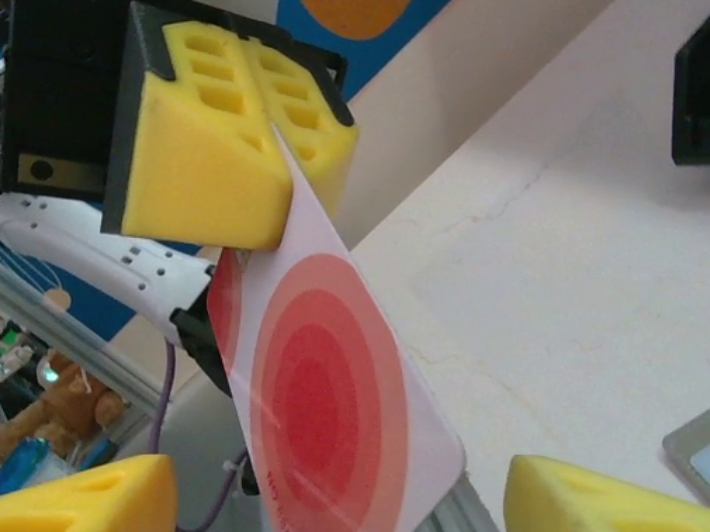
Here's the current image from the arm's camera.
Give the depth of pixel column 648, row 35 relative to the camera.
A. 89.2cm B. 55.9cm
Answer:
B
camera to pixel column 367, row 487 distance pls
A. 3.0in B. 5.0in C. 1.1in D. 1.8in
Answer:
A
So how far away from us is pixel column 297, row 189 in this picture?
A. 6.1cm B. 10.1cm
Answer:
B
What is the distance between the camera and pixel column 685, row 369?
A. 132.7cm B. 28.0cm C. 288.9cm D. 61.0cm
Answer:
B
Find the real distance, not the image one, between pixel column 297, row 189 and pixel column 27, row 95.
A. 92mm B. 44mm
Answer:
A
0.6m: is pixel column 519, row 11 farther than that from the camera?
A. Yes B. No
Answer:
A
